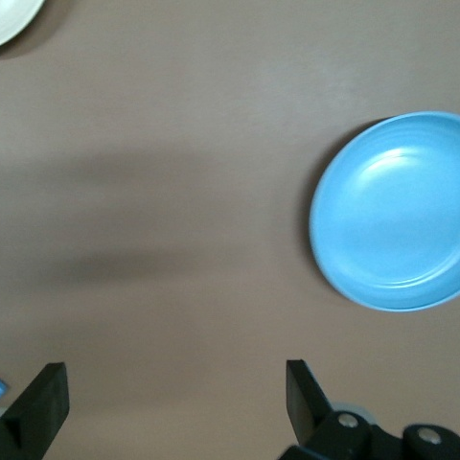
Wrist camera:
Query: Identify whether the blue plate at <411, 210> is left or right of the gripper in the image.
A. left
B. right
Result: B. right
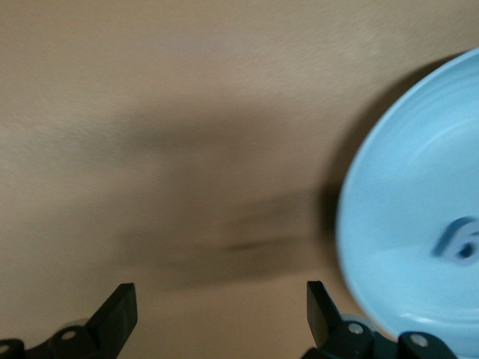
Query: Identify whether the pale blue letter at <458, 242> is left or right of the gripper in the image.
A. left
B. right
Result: B. right
